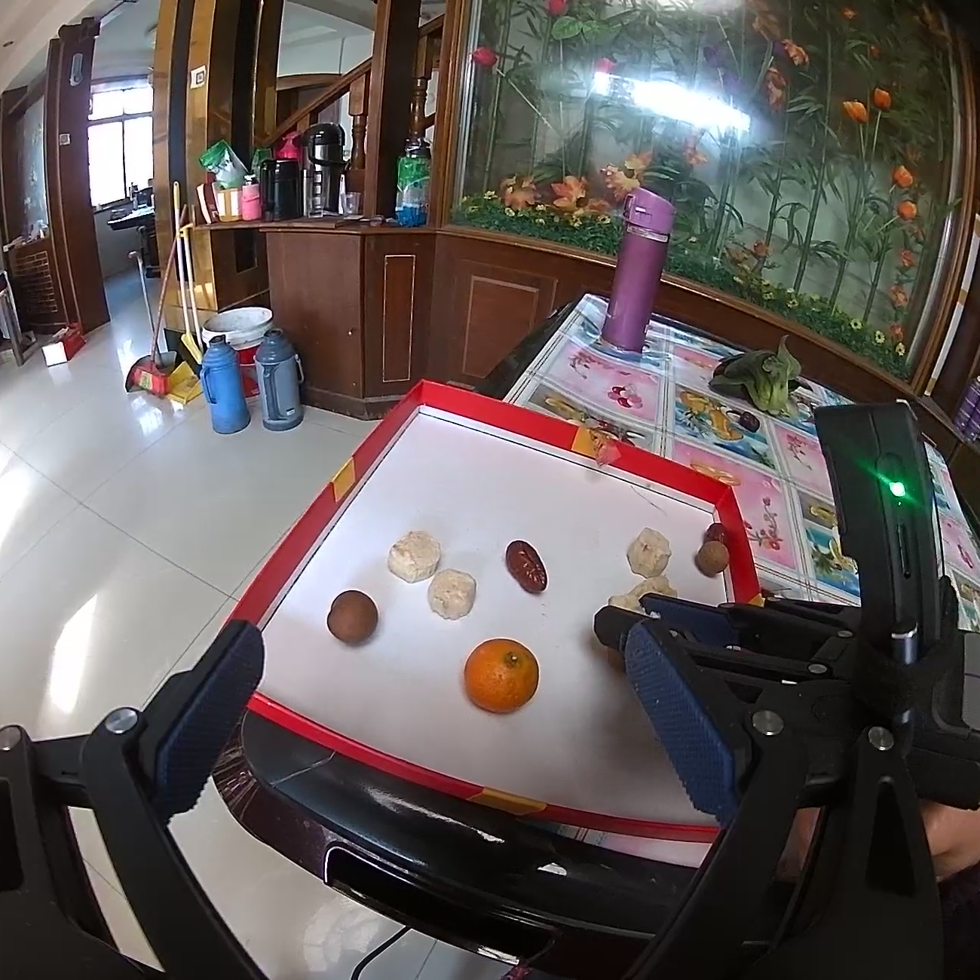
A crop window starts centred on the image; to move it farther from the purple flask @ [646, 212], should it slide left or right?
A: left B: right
A

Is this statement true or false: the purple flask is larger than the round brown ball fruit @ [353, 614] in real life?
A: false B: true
B

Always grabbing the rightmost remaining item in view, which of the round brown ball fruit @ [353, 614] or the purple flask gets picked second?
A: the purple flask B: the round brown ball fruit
B

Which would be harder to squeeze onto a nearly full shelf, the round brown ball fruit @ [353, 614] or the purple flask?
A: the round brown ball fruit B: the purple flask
B

